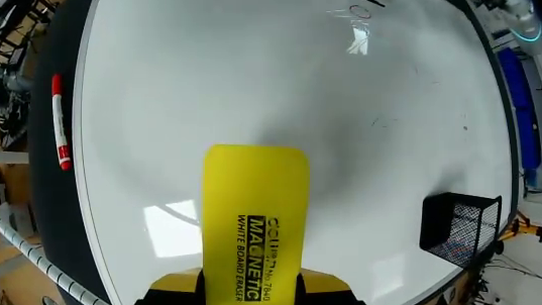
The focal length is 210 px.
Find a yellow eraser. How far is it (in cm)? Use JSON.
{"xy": [255, 185], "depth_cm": 9.5}
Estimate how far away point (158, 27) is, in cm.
18.6
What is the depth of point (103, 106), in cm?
18.8
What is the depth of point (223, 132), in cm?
19.4
